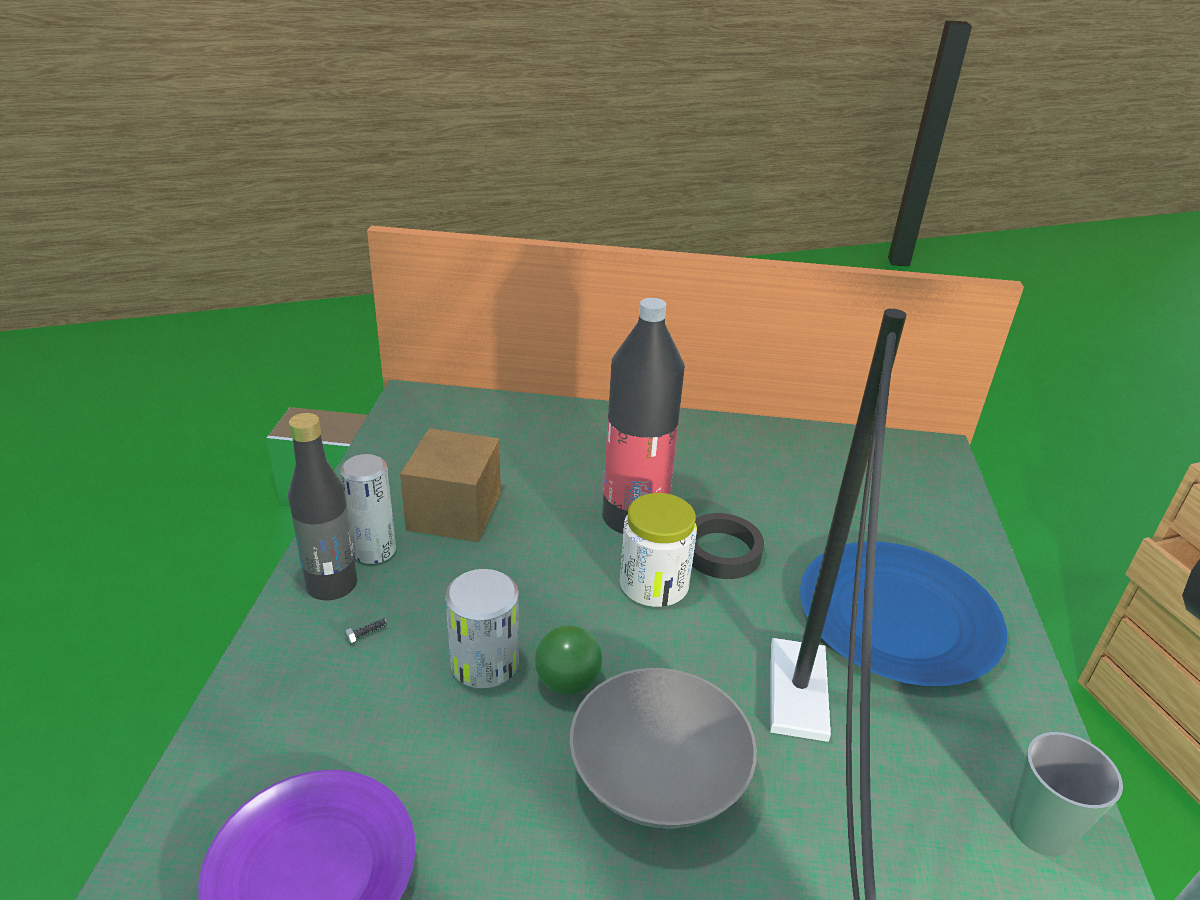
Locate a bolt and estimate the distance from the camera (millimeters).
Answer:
[364, 630], 996 millimeters

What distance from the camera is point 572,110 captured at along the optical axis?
3050 mm

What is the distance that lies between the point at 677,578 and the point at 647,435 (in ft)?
0.571

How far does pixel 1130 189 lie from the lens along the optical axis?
13.510ft

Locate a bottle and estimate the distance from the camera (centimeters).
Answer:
(642, 414), 106.0 centimeters

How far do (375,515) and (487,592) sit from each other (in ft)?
0.713

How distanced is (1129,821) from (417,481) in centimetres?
139.4

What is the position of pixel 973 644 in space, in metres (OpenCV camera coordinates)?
(0.426, 0.222, 1.022)

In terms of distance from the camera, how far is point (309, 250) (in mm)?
3015

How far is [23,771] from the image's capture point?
155.9 centimetres

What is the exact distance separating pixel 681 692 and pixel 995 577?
47.7 cm

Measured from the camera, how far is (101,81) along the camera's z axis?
8.371 feet

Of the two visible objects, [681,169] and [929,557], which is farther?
[681,169]

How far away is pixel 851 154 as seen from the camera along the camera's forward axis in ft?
11.534

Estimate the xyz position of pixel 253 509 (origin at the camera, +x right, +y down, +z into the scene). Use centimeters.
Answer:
(-83.9, 14.4, 216.9)

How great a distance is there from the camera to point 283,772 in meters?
0.857

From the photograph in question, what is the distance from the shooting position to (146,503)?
2.169 metres

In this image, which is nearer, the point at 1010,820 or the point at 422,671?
the point at 1010,820
